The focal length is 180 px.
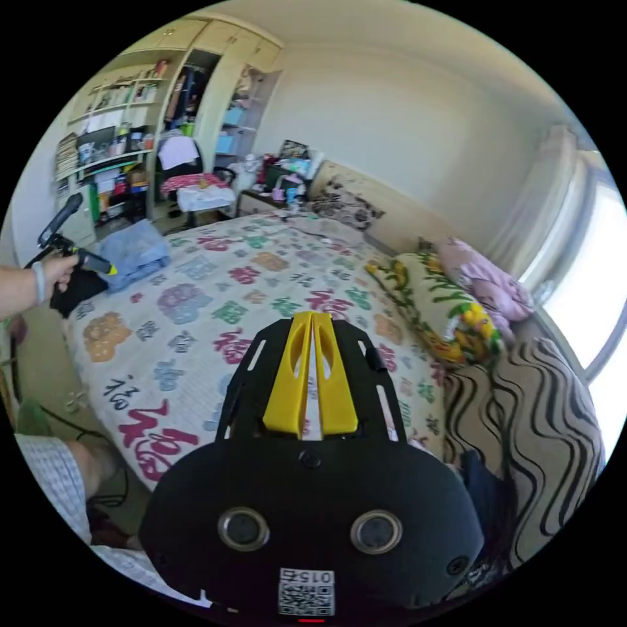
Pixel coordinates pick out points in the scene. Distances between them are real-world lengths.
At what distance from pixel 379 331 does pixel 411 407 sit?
0.998 ft

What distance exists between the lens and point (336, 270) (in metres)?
0.899

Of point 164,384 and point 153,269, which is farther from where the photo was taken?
point 153,269

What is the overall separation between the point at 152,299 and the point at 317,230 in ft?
3.450

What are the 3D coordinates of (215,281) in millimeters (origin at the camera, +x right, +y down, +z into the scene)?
(-331, -128, 556)

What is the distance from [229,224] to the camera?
892 millimetres

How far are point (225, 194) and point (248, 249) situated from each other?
2.475 ft

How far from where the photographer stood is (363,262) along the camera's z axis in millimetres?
1105

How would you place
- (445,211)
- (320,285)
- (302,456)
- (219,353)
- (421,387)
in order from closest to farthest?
(302,456), (219,353), (421,387), (320,285), (445,211)

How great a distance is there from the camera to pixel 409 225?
133.6cm

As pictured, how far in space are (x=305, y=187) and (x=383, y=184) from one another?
0.702m

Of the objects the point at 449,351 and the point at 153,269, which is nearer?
the point at 153,269

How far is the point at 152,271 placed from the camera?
18.16 inches

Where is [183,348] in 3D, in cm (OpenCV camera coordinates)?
(-31.2, 6.9, 37.4)

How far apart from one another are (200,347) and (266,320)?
19.9 cm

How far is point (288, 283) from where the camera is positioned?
2.246 feet

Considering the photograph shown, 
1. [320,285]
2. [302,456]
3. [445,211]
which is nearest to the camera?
[302,456]

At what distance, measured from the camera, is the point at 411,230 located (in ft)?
4.416

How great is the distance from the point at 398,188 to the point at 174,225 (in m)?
2.094

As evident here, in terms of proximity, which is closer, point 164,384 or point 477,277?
point 164,384

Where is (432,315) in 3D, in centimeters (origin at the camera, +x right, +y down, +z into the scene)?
(47.6, -1.5, 66.0)

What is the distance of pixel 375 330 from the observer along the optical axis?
0.684 metres

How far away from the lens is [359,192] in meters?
1.387
